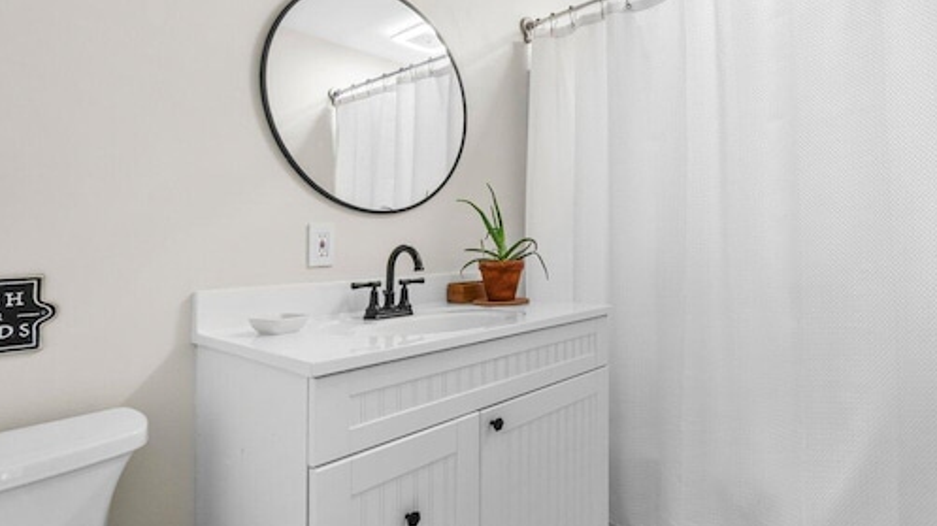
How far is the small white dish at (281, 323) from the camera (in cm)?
119.5
